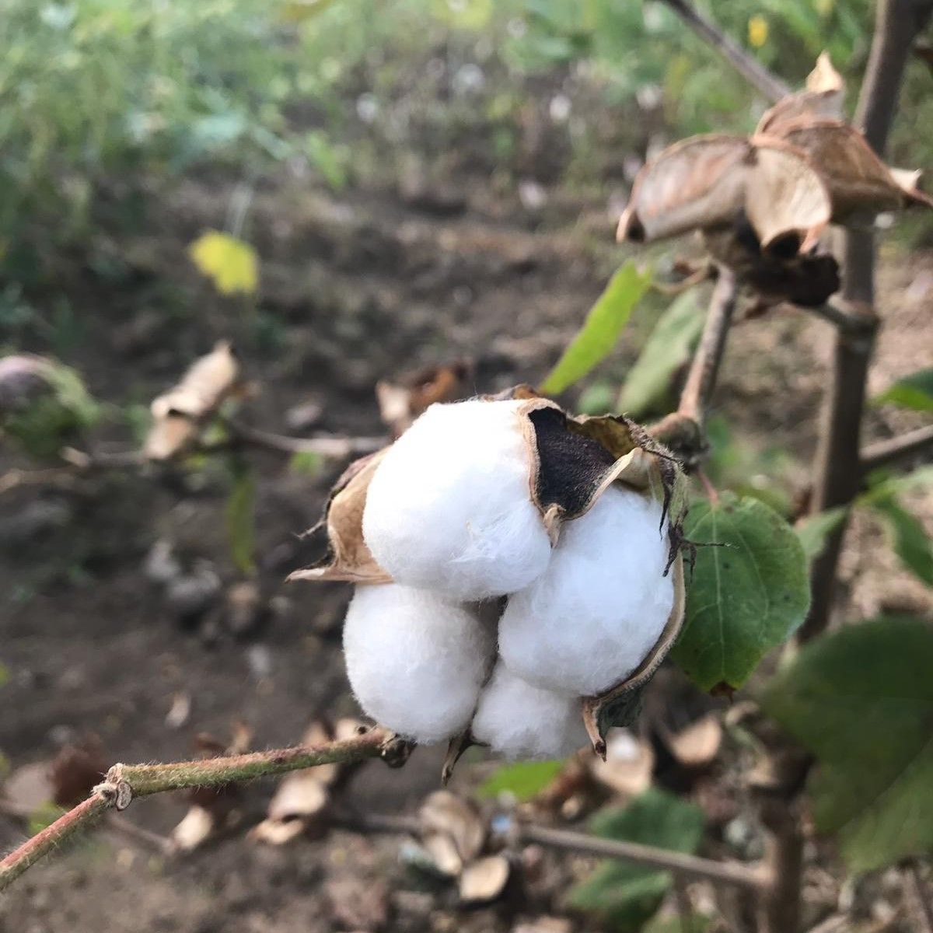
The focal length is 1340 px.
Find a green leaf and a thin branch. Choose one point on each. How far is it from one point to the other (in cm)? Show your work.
Green leaf: pixel (740, 589), depth: about 26.7 cm
Thin branch: pixel (651, 857), depth: about 46.0 cm
Offset in the image plane: about 11.0 cm
Depth offset = 46.0 - 26.7 = 19.3 cm
Straight-line distance = sqrt(offset in the image plane^2 + depth offset^2) = sqrt(11.0^2 + 19.3^2) = 22.2 cm
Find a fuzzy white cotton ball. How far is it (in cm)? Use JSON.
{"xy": [592, 600], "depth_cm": 22.5}
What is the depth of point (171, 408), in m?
0.471
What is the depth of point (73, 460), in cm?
51.9
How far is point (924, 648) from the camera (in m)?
0.430
